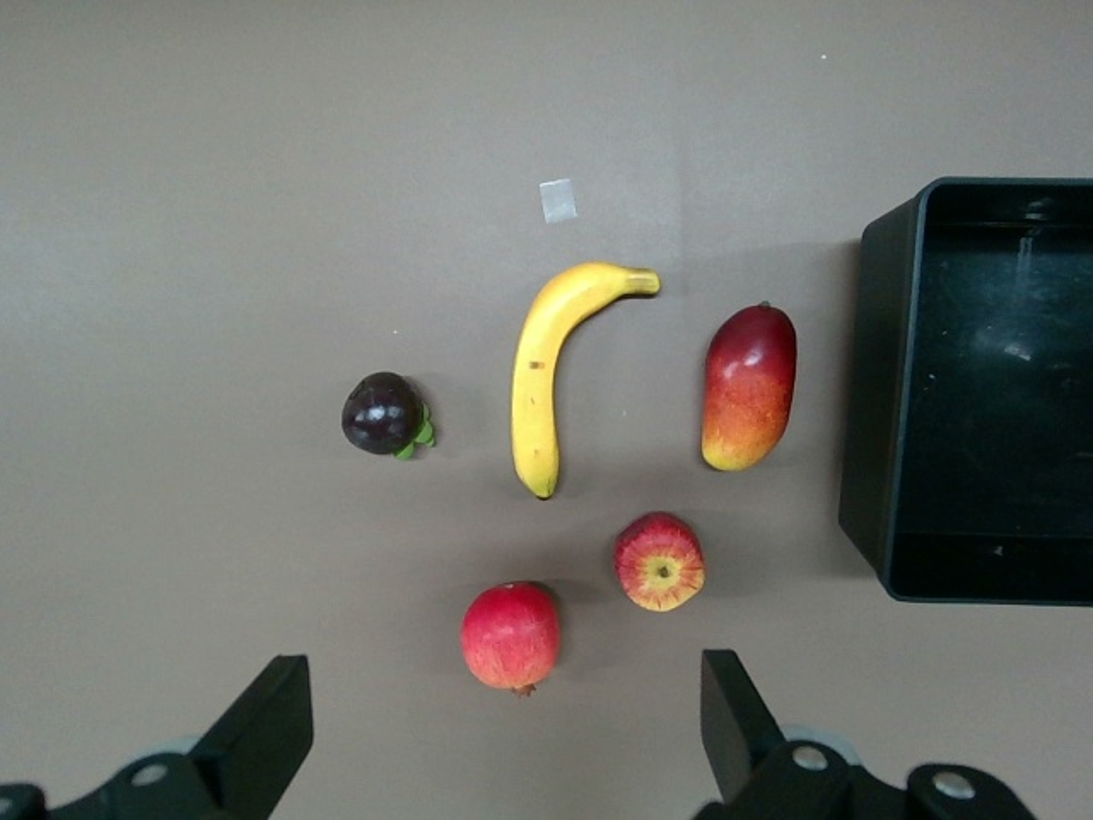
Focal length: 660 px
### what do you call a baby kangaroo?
a joey

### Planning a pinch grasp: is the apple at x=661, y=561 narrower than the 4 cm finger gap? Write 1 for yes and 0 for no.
0

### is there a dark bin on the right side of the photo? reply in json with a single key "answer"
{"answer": "yes"}

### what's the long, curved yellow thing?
a banana

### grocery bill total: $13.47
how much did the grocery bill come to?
$13.47

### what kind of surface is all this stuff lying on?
it's a plain, smooth greyish-beige surface.

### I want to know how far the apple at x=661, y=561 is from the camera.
Roughly 47.6 cm.

